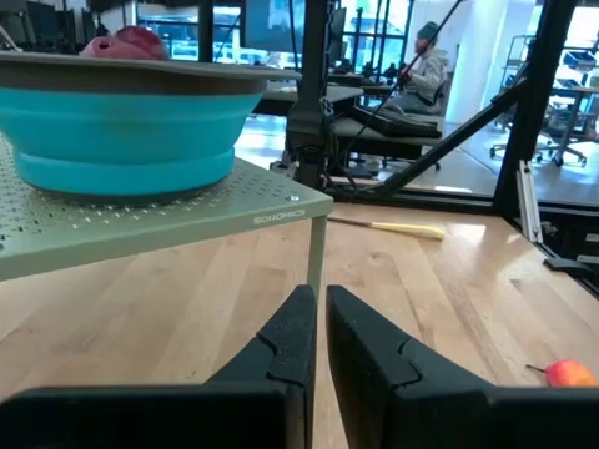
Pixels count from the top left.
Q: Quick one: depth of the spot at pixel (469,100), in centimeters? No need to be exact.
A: Approximately 472 cm.
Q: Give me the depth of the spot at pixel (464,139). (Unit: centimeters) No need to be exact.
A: Roughly 72 cm.
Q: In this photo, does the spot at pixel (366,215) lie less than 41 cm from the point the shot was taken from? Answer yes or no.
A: No
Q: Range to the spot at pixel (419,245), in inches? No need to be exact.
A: 24 in, roughly.
